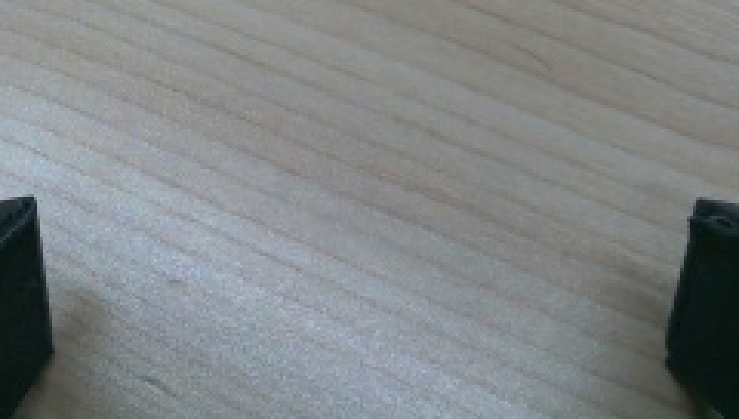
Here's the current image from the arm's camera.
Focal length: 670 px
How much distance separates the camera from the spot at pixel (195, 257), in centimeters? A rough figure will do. roughly 10 cm
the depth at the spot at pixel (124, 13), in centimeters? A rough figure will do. roughly 12 cm
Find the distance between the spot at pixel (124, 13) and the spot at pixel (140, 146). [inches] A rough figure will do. roughly 1 in
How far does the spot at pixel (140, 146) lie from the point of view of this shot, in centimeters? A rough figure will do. roughly 11 cm
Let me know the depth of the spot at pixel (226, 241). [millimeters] roughly 103 mm
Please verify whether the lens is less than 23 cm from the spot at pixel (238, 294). yes
